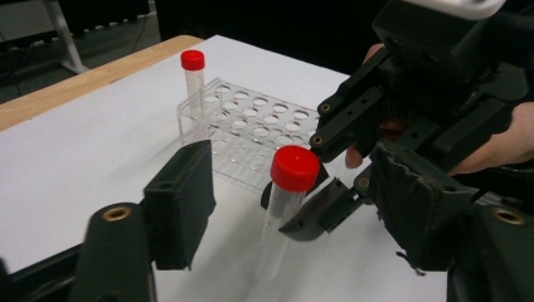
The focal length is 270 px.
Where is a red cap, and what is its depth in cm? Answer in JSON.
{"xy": [295, 162], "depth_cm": 12.0}
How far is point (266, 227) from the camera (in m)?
0.150
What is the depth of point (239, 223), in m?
0.267
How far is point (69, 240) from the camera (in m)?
0.237
